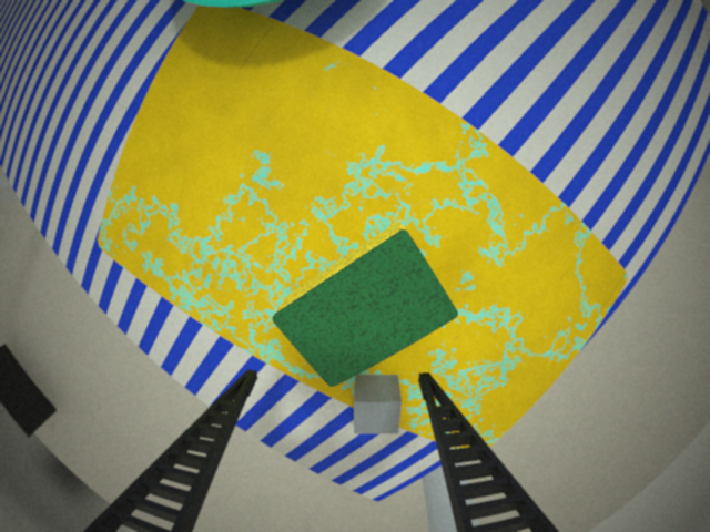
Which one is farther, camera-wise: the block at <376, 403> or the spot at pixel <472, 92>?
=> block at <376, 403>
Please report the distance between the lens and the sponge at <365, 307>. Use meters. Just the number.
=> 0.165
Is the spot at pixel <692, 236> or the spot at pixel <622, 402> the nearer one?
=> spot at pixel <692, 236>
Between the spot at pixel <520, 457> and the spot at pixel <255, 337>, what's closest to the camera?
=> spot at pixel <255, 337>
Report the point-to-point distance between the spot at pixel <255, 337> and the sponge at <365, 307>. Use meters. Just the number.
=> 0.095
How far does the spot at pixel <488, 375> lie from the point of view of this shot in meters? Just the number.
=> 0.215
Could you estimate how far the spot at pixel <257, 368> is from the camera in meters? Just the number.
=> 0.221
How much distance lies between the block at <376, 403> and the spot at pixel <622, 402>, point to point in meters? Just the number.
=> 2.254
